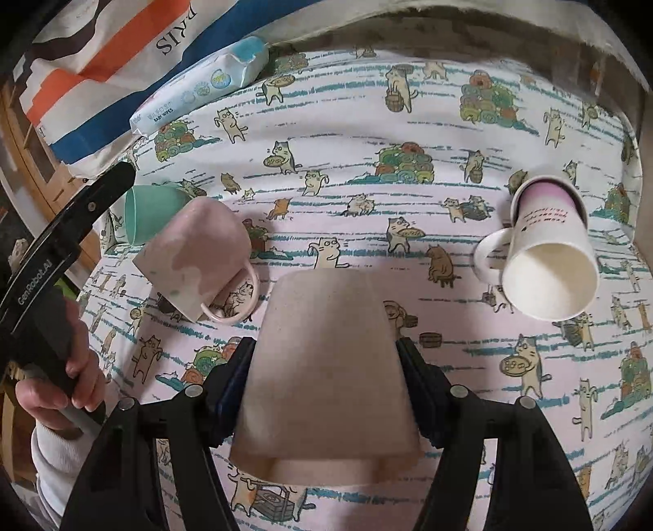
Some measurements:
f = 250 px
**Question:** Estimate, in the real 3D scene, the distance from the surface at column 489, row 394 to the surface at column 282, row 456. Tell me briefly.
**Answer:** 14.1 cm

**Question:** The surface at column 260, row 318 and the surface at column 282, row 456: which one is nearer to the camera? Tell me briefly.
**Answer:** The surface at column 282, row 456, I think.

**Question:** Which has the lower depth value, the surface at column 287, row 479 or the surface at column 179, row 176? Answer in a sentence.
**Answer:** I'd say the surface at column 287, row 479.

**Question:** Find the real distance, not the image one, between the surface at column 238, row 181 and the surface at column 287, row 479. Tell me briefly.
**Answer:** About 34.7 cm, straight-line.

**Question:** What is the depth value of the surface at column 238, row 181? Answer in a sentence.
**Answer:** Its depth is about 32.4 cm.

**Question:** Which is closer to the camera if you compare the surface at column 489, row 394 and the surface at column 234, row 298? Answer in a sentence.
**Answer:** The surface at column 489, row 394 is in front.

**Question:** How far from the surface at column 234, row 298 is the surface at column 260, row 318? Tell me briefly.
**Answer:** approx 4.0 cm

